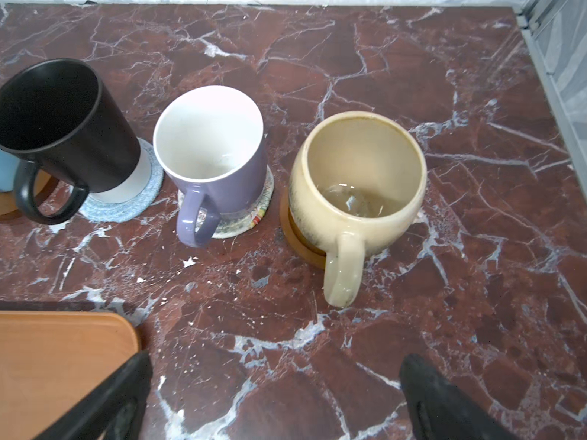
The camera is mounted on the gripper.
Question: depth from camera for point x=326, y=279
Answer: 18.9cm

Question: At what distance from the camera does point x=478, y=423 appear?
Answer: 6.5cm

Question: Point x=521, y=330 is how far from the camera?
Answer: 23.9cm

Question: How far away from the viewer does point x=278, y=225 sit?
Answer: 26.5cm

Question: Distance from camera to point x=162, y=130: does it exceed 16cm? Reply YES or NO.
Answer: YES

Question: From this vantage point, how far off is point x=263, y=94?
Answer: 33.1cm

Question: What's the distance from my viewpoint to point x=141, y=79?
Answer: 33.6cm

